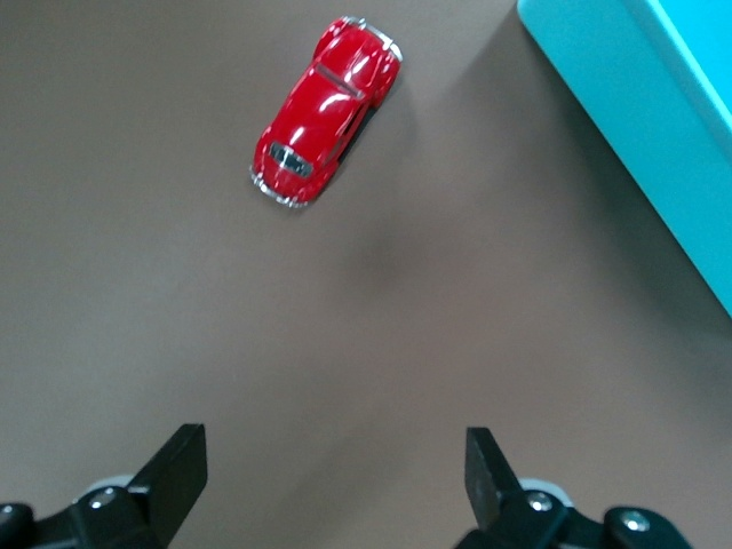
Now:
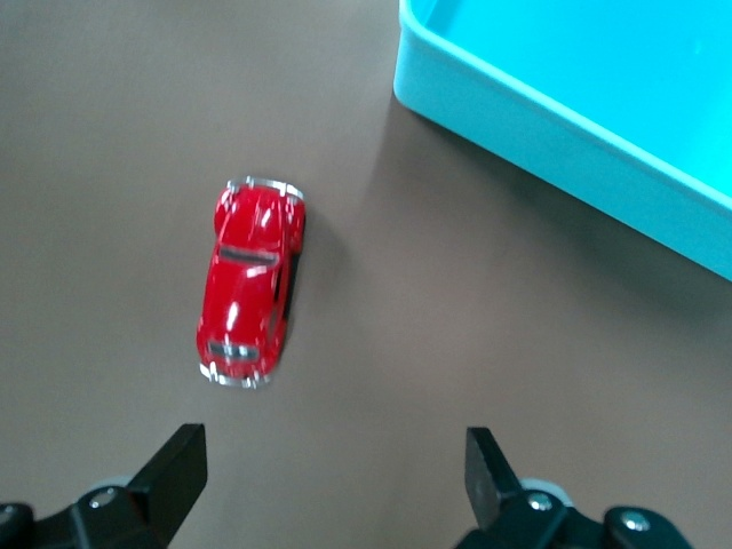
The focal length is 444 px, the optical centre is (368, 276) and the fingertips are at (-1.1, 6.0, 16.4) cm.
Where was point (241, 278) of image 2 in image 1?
[327, 98]
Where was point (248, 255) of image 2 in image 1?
[340, 81]
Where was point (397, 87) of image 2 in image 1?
[523, 0]
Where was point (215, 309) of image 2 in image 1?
[290, 118]
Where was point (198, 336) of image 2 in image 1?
[260, 141]
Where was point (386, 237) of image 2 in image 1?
[454, 130]
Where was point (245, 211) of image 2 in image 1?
[349, 45]
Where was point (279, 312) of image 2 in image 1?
[338, 153]
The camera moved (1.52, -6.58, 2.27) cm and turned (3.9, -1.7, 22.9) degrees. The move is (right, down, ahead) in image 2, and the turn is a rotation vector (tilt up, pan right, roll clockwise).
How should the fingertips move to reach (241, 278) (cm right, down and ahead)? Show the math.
In image 1: (327, 98)
Lens distortion: small
Without the rotation = (327, 98) rotated by (-3.9, 1.7, -22.9) degrees = (282, 158)
Shift in y = 158 - 278 = -120 px
Pixels from centre = 158 - 276 = -118 px
Depth = (focal length × move down - pixels from centre × move ahead) / shift = (444 × (-6.58) - (-118) × 2.27) / (-120) = (-2921.52 - (-267.86)) / (-120) = -2653.66 / (-120) = 22.1 cm
Right of the camera = (x - centre x) × depth / focal length = (241 - 368) × 22.1 / 444 = -6.3 cm
Down from the camera = (y - centre y) × depth / focal length = (278 - 276) × 22.1 / 444 = 0.1 cm
Offset = (right, down, depth) - fingertips = (-6.3, 0.1, 22.1) - (-1.1, 6.0, 16.4) = (-5.2, -5.9, 5.7) cm
If I closed now, would that point be between the fingertips? no
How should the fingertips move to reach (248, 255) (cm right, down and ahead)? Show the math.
In image 1: (340, 81)
Lens distortion: small
Without the rotation = (340, 81) rotated by (-3.9, 1.7, -22.9) degrees = (288, 139)
Shift in y = 139 - 255 = -116 px
Pixels from centre = 139 - 276 = -137 px
Depth = (focal length × move down - pixels from centre × move ahead) / shift = (444 × (-6.58) - (-137) × 2.27) / (-116) = (-2921.52 - (-310.99)) / (-116) = -2610.53 / (-116) = 22.5 cm
Right of the camera = (x - centre x) × depth / focal length = (248 - 368) × 22.5 / 444 = -6.1 cm
Down from the camera = (y - centre y) × depth / focal length = (255 - 276) × 22.5 / 444 = -1.1 cm
Offset = (right, down, depth) - fingertips = (-6.1, -1.1, 22.5) - (-1.1, 6.0, 16.4) = (-5.0, -7.1, 6.1) cm
If I closed now, would that point be between the fingertips? no
